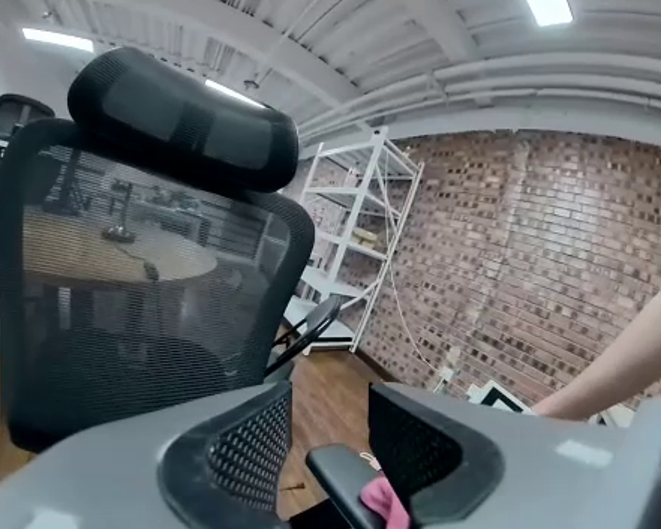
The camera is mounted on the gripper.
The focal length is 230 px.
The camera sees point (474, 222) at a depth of 1.57 metres.
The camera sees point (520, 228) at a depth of 1.29 metres.
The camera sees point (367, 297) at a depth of 2.18 metres.
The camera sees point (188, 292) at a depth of 0.30 metres.
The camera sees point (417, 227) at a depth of 1.97 metres.
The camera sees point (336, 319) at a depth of 2.44 metres.
